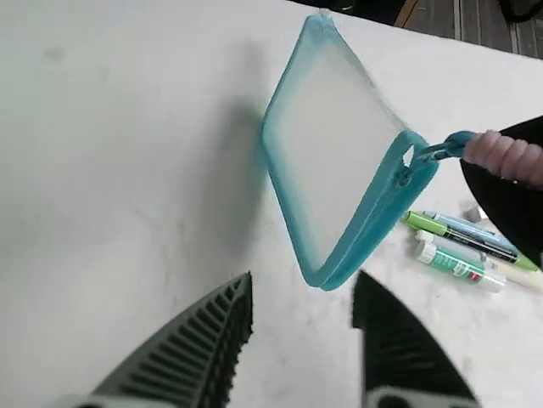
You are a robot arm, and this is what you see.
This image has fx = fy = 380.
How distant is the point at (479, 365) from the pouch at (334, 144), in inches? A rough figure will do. about 9 in
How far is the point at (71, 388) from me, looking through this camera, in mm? about 290 mm
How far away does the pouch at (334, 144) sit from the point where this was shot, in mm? about 259 mm
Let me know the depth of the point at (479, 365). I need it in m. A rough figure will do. about 0.34 m
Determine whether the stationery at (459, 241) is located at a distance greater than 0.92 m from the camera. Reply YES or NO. NO
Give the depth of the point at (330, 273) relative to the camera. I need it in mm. about 239 mm
